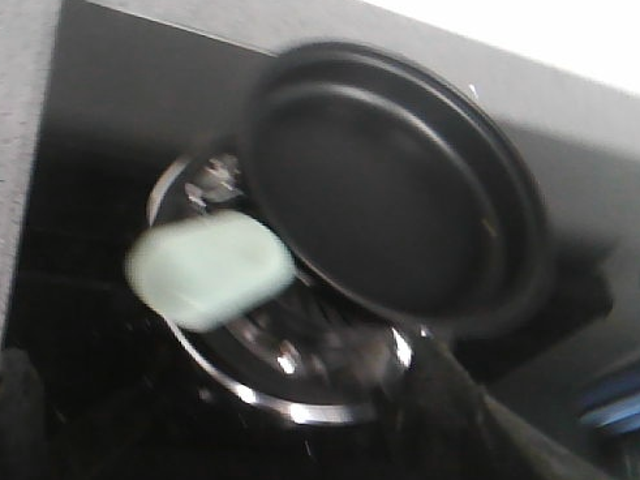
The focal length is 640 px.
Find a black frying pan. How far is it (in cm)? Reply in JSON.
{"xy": [385, 178], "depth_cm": 32.1}
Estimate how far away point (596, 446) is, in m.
0.36
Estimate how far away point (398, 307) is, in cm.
27.8
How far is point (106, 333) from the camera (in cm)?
29.4
